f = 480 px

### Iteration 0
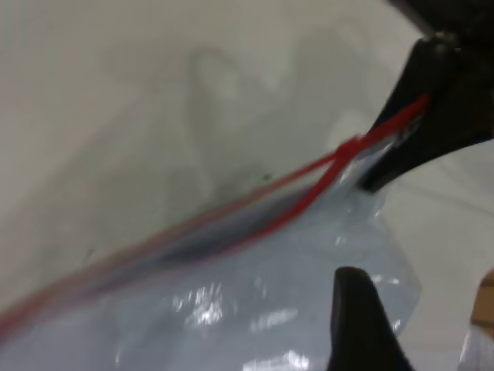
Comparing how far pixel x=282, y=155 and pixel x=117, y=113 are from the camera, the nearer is pixel x=117, y=113.
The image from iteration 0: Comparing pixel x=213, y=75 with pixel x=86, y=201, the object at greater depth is pixel x=213, y=75.
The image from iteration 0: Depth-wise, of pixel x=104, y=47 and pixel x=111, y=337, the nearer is pixel x=111, y=337.

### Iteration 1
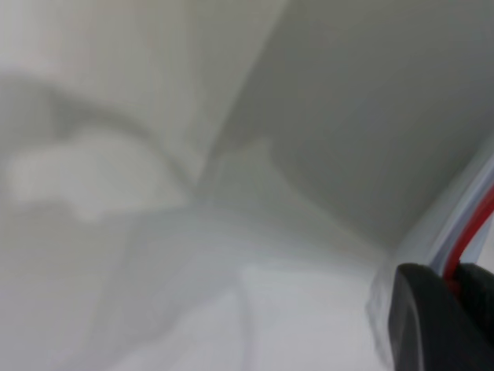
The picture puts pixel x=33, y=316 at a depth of 182 millimeters.
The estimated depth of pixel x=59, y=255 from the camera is 184 millimeters.
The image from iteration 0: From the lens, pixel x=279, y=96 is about 388 millimeters away.
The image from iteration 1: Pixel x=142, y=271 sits 202 millimeters from the camera.
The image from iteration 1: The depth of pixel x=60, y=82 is 176 millimeters.
